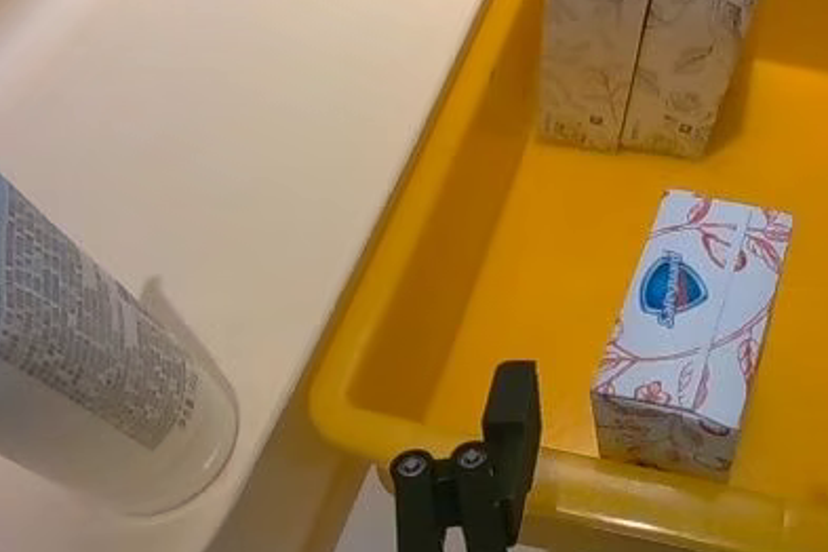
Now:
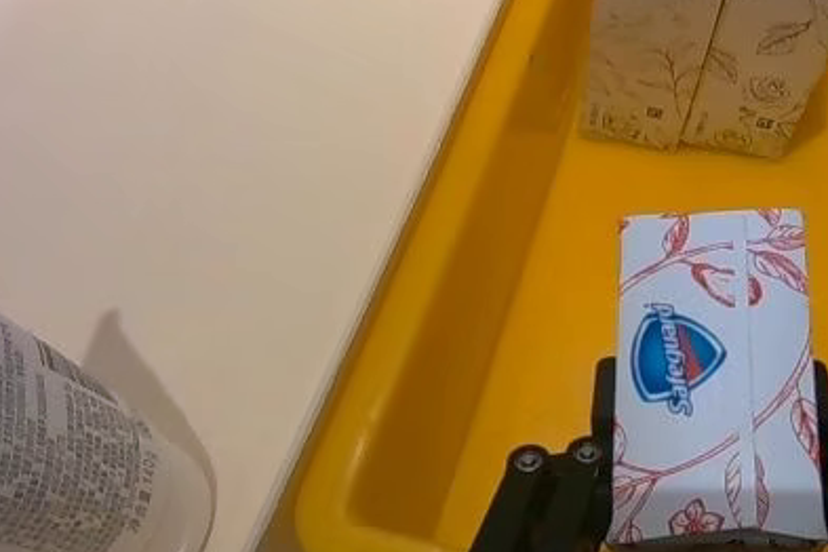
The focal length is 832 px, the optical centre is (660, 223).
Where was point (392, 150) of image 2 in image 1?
[383, 152]
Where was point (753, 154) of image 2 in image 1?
[679, 155]
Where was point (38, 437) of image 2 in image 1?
[120, 344]
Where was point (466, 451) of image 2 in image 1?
[439, 385]
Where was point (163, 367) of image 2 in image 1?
[195, 322]
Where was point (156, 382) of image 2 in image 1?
[190, 333]
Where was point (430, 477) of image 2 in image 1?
[409, 396]
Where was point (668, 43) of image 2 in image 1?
[603, 63]
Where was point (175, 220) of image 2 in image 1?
[204, 207]
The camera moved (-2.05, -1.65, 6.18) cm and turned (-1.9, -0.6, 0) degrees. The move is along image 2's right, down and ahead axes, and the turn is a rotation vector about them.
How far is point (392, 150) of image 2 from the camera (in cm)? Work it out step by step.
Match in image 1: (383, 152)
Lens distortion: small
Corrected for the turn = (383, 152) rotated by (1.9, 0.6, 0) degrees = (392, 124)
Disparity in y = 124 − 150 = -26 px
Pixels from centre = 124 − 223 = -99 px
Depth = (focal length × move down − pixels from centre × move ahead) / disparity = (832 × (-1.65) − (-99) × 6.18) / (-26) = (-1372.8 − (-611.82)) / (-26) = -760.98 / (-26) = 29.3 cm
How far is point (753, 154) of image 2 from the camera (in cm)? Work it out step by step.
Match in image 1: (679, 155)
Lens distortion: small
Corrected for the turn = (679, 155) rotated by (1.9, 0.6, 0) degrees = (688, 127)
Disparity in x = 688 − 753 = -65 px
Pixels from centre = 688 − 660 = 28 px
Depth = (focal length × move right − pixels from centre × move ahead) / disparity = (832 × (-2.05) − 28 × 6.18) / (-65) = (-1705.6 − 173.04) / (-65) = -1878.64 / (-65) = 28.9 cm
